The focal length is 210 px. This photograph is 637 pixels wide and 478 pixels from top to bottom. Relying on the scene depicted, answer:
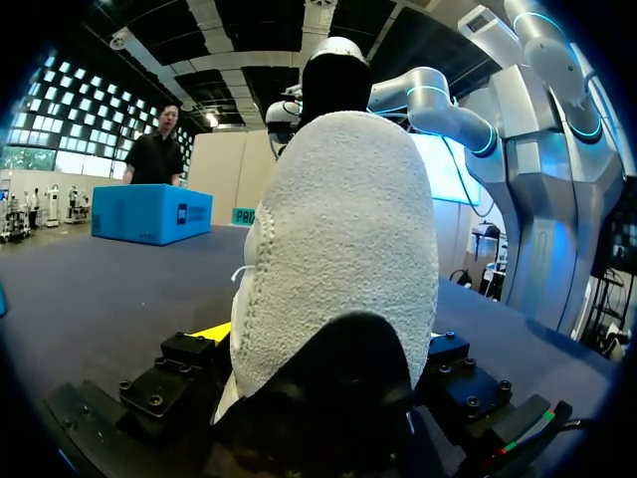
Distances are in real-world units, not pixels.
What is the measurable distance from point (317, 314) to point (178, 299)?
0.197m

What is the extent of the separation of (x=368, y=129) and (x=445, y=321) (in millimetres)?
230

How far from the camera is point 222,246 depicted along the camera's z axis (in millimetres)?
488

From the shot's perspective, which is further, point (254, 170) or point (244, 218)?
point (254, 170)

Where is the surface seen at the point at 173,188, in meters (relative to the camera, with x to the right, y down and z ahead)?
(-0.346, -0.133, 0.411)

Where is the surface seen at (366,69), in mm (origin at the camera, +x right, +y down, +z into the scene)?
(43, -152, 132)

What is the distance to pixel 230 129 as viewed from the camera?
5.074m

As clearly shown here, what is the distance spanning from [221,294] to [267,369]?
195 millimetres

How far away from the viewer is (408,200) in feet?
0.200

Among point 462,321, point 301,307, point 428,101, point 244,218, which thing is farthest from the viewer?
point 244,218

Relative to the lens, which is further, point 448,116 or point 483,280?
point 483,280

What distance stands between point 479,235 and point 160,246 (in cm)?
319.0

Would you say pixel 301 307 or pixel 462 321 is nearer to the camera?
pixel 301 307

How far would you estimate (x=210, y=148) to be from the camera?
91.76 inches

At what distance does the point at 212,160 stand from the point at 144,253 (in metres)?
2.530

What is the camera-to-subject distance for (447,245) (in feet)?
7.909

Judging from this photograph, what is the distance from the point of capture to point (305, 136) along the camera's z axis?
0.066 metres

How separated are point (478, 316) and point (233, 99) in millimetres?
6409

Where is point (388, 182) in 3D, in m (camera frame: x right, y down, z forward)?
(0.022, -0.019, 0.061)

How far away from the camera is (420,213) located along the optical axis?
0.061 m

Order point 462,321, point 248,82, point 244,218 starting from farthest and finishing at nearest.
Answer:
point 248,82, point 244,218, point 462,321

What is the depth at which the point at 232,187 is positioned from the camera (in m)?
2.373

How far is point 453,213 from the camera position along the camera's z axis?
2347mm
